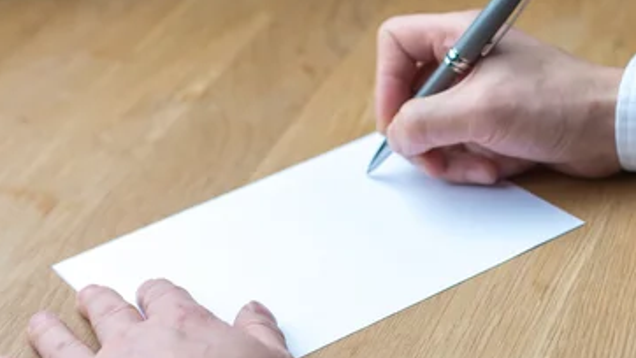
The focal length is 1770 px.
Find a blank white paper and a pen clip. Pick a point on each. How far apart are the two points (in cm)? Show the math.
Blank white paper: pixel (329, 244), depth ≈ 84.5 cm
Pen clip: pixel (510, 20), depth ≈ 90.8 cm
Difference in the image plane ≈ 14.6 cm
Depth difference = 90.8 − 84.5 = 6.3 cm
Straight-line distance = √(difference in the image plane² + depth difference²) = √(14.6² + 6.3²) = 15.9 cm
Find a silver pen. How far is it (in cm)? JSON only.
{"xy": [475, 41], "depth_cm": 89.4}
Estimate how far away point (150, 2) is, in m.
1.063
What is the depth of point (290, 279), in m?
0.822
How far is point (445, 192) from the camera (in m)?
0.885
